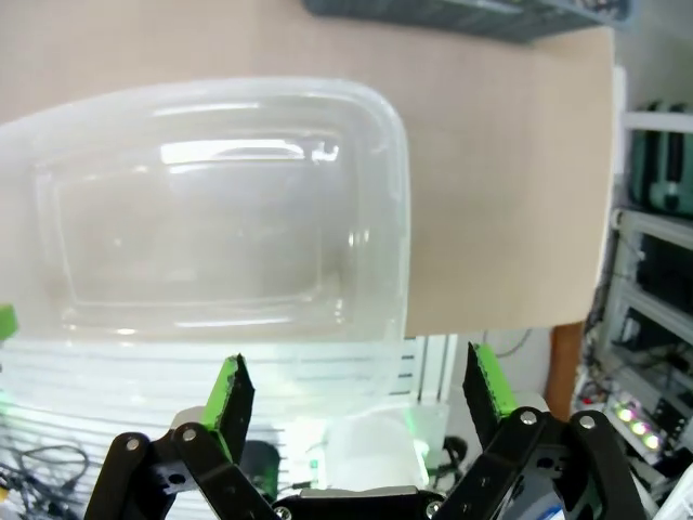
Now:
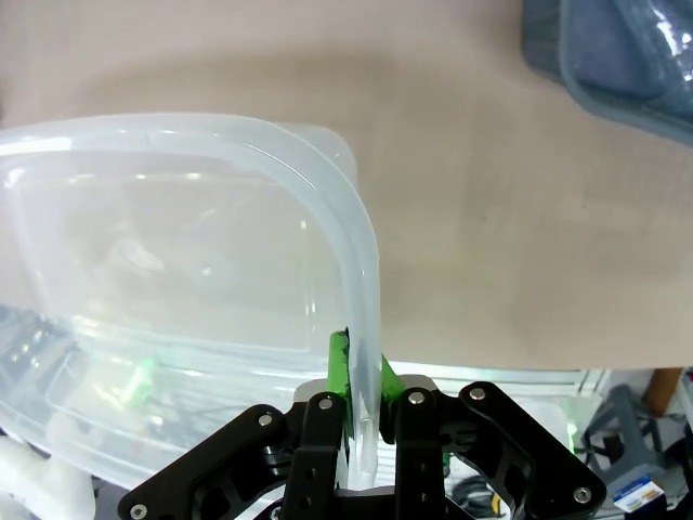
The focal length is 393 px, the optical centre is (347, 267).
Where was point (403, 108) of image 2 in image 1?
[132, 60]
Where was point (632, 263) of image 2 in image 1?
[395, 193]
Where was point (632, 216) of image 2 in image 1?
[379, 136]
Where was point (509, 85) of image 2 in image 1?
[223, 23]
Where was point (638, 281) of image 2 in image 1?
[409, 214]
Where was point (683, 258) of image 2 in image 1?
[466, 183]
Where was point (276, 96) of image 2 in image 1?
[43, 68]
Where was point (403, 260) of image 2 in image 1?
[136, 212]
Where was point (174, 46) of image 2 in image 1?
out of view
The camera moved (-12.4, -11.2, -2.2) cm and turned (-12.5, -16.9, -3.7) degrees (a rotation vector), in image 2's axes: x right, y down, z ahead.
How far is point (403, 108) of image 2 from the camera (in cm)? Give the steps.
Same point in image 1: (132, 60)
Lens distortion: too large to triangulate
Depth by eye ≈ 26.3 cm
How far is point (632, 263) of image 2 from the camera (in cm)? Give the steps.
Same point in image 1: (395, 193)
Lens distortion: too large to triangulate
Depth by eye ≈ 28.1 cm
